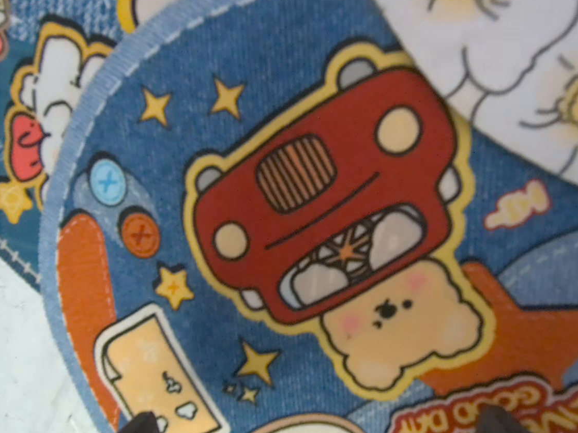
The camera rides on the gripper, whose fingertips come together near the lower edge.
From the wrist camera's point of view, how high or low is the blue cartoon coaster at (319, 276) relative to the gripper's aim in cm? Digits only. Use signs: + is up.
+3

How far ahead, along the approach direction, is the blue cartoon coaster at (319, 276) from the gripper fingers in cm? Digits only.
2

